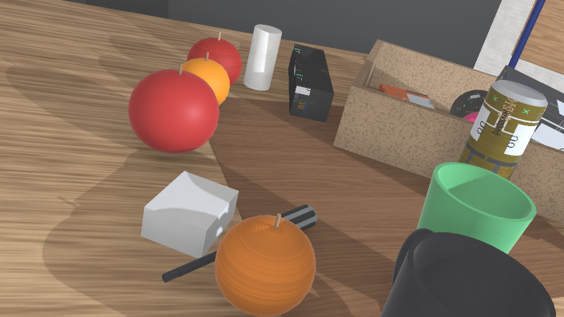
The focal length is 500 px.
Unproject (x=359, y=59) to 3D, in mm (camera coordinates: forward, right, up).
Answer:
(918, 144, 185)

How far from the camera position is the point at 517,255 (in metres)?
0.452

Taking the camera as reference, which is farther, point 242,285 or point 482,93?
point 482,93

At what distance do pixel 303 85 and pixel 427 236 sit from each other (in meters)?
0.357

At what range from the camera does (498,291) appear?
0.918 ft

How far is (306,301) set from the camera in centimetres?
34.4

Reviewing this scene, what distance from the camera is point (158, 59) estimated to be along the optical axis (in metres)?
0.681

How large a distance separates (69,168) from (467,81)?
1.864ft

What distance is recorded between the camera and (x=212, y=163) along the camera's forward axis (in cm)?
47.7

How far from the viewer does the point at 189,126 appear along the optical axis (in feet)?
1.435

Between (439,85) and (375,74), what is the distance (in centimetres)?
10.1

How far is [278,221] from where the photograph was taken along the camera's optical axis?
0.305 metres

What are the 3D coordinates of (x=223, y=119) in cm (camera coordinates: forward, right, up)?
(56.3, -6.6, 4.4)

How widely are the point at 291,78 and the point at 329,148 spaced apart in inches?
6.59

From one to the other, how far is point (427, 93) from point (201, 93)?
0.436m

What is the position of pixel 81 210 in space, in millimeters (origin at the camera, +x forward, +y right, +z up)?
(378, -148, -38)

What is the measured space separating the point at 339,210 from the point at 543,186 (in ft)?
0.777

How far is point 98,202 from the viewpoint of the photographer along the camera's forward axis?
390 mm

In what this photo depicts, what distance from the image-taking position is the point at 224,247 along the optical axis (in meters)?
0.307
